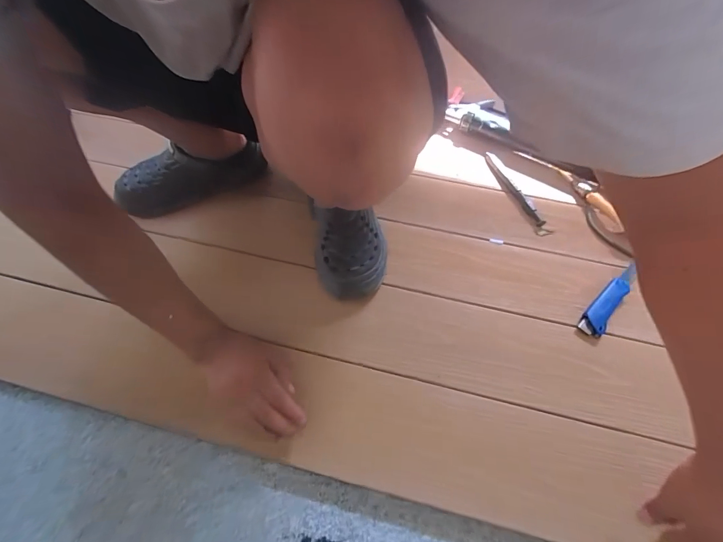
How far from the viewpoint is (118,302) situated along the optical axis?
38.0 cm

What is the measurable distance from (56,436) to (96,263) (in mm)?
280

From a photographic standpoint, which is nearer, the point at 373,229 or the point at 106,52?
the point at 106,52

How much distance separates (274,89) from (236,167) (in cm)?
53.2

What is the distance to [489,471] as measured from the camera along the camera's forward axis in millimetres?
453

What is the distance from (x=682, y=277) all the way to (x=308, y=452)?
43.0 centimetres

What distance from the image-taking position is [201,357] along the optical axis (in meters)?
0.426

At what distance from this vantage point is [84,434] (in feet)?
1.522

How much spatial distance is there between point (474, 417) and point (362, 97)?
1.519ft

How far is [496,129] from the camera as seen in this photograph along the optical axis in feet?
2.504

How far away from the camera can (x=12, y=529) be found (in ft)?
1.306

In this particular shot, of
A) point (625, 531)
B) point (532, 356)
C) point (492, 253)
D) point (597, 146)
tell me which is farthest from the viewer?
point (492, 253)

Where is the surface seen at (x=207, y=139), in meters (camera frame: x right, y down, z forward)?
(-0.283, -0.242, 0.619)

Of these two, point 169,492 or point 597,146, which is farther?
point 169,492

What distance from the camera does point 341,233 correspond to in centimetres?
55.2

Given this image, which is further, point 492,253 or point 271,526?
point 492,253

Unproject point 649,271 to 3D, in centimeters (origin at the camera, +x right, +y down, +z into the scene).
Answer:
(23.3, 0.1, 27.2)

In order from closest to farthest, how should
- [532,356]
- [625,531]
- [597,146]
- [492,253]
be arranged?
[597,146] < [625,531] < [532,356] < [492,253]

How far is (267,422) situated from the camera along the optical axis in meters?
0.414

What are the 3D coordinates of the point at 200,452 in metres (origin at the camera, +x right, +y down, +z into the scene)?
(-0.214, 0.241, 0.448)

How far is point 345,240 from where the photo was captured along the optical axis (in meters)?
0.552

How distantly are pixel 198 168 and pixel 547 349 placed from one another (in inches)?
27.19

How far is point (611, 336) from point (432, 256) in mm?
303
